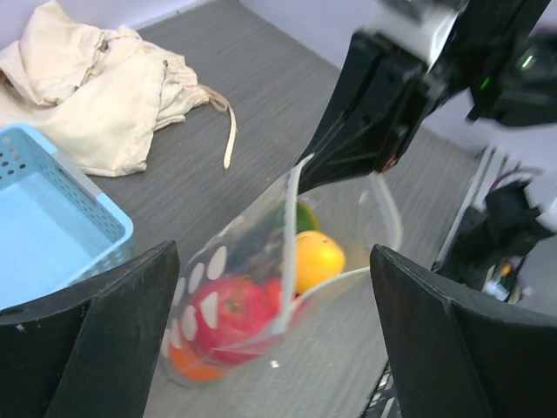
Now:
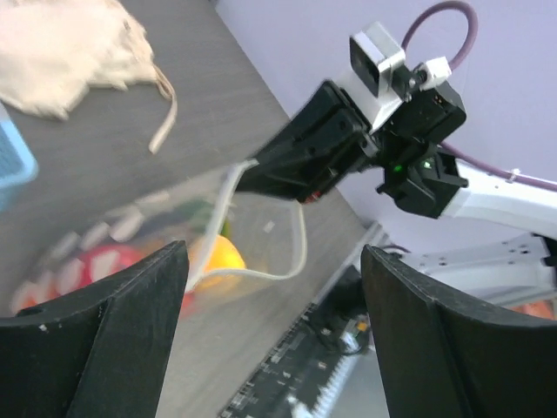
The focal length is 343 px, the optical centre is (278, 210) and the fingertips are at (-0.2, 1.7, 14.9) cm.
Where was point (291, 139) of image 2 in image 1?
[341, 115]
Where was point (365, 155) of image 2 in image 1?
[431, 100]
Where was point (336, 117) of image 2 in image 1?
[380, 73]
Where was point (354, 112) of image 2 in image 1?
[400, 56]
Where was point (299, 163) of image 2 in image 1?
[357, 138]
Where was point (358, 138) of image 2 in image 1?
[415, 85]
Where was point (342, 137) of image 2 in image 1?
[395, 92]
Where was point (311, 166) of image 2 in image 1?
[373, 134]
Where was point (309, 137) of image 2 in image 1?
[359, 104]
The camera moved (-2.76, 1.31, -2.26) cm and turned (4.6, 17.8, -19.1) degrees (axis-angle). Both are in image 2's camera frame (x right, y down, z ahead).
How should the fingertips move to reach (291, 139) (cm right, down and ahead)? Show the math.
Same point in image 1: (341, 115)
Lens distortion: small
Corrected for the turn = (341, 115) rotated by (-4.6, -17.8, 19.1) degrees = (257, 153)
Parallax in x = 257 − 291 = -34 px
Pixels from centre = 257 − 278 = -21 px
Depth = (focal length × move right − pixels from centre × move ahead) / parallax = (343 × (-2.76) − (-21) × (-2.26)) / (-34) = (-946.68 − 47.46) / (-34) = -994.14 / (-34) = 29.2 cm
Right of the camera = (x − centre x) × depth / focal length = (291 − 278) × 29.2 / 343 = 1.1 cm
Down from the camera = (y − centre y) × depth / focal length = (139 − 210) × 29.2 / 343 = -6.0 cm
From the fingertips = (right, down, depth) − fingertips = (1.1, -6.0, 29.2) − (-0.2, 1.7, 14.9) = (1.3, -7.7, 14.3) cm
If I closed now, would that point be between the fingertips? no
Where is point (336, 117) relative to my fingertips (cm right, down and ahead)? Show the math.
Same point in image 1: (380, 73)
Lens distortion: small
Corrected for the turn = (380, 73) rotated by (-4.6, -17.8, 19.1) degrees = (303, 131)
Parallax in x = 303 − 336 = -33 px
Pixels from centre = 303 − 278 = 25 px
Depth = (focal length × move right − pixels from centre × move ahead) / parallax = (343 × (-2.76) − 25 × (-2.26)) / (-33) = (-946.68 − (-56.5)) / (-33) = -890.18 / (-33) = 27.0 cm
Right of the camera = (x − centre x) × depth / focal length = (336 − 278) × 27.0 / 343 = 4.6 cm
Down from the camera = (y − centre y) × depth / focal length = (117 − 210) × 27.0 / 343 = -7.3 cm
From the fingertips = (right, down, depth) − fingertips = (4.6, -7.3, 27.0) − (-0.2, 1.7, 14.9) = (4.8, -9.0, 12.1) cm
If I closed now, would that point be between the fingertips? no
